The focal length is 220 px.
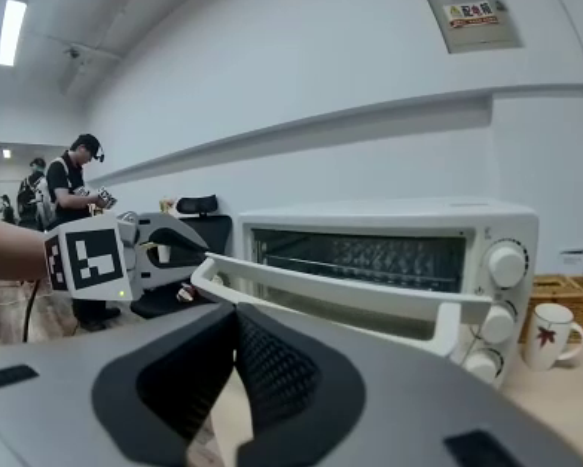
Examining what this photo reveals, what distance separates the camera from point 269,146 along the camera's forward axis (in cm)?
146.6

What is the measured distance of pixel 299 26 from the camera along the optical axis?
1.07 meters

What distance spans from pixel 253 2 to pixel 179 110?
1.09 m

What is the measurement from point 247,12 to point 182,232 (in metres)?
1.83

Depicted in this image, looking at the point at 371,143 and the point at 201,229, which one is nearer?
the point at 371,143

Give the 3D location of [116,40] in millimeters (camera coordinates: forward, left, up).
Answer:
(1473, 1927, 2219)

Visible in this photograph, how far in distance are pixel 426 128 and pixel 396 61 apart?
15.23 inches

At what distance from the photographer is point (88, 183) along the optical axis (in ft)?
8.75

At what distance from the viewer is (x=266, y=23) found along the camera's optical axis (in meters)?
1.13

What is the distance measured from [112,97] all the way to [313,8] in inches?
109.52

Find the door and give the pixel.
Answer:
(335, 296)

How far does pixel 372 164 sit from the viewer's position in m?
1.26

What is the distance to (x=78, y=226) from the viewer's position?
0.465 feet

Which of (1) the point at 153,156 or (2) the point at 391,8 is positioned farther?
(1) the point at 153,156

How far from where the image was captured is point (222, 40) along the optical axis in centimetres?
128.4

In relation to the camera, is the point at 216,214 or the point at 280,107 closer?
the point at 280,107

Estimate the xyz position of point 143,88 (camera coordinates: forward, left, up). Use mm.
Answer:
(1731, 1541, 1551)

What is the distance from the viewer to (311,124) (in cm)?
133.0
